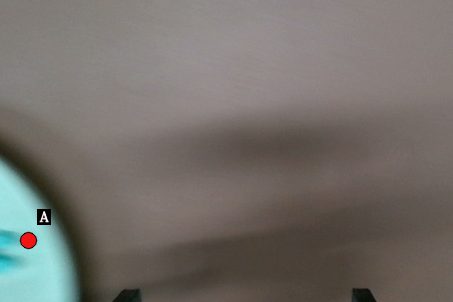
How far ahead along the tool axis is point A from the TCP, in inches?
1.8 inches along the approach axis.
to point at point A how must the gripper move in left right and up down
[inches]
Correction is 5.2 inches left and 0.5 inches up.
